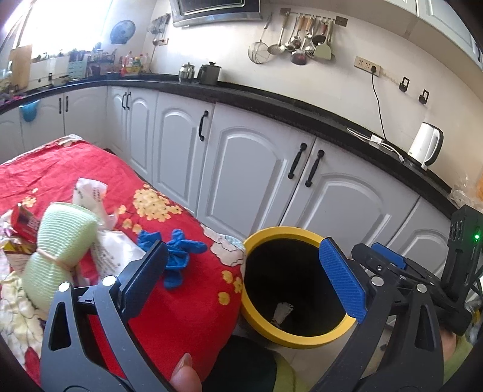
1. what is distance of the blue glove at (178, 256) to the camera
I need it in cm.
20.3 centimetres or so.
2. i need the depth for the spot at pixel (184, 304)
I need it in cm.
It's 17.3 centimetres away.
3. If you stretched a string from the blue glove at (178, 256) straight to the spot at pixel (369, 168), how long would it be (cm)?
roughly 53.4 centimetres
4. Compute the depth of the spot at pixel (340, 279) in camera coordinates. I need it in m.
Its depth is about 0.081 metres.
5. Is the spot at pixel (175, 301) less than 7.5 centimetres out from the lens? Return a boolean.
false
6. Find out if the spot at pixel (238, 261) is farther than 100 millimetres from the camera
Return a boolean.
true
